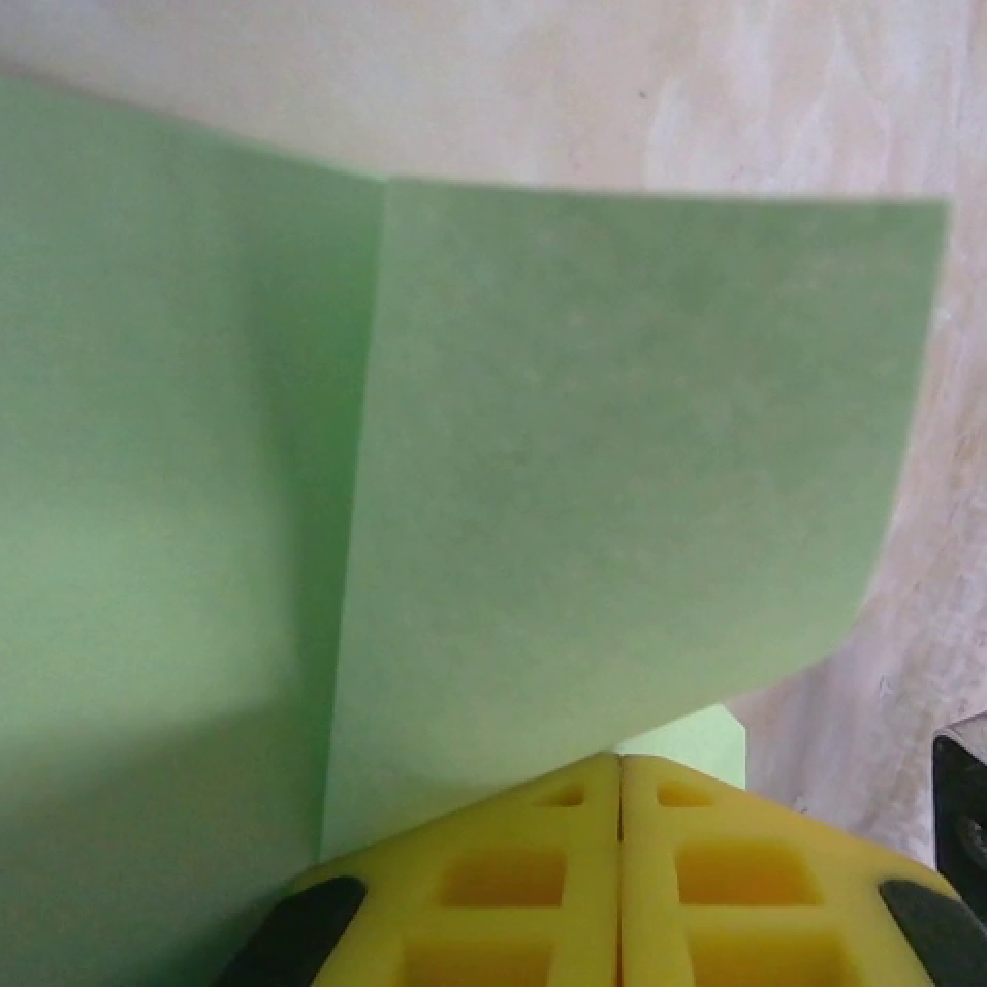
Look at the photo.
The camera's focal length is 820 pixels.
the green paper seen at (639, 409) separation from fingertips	0.05 m
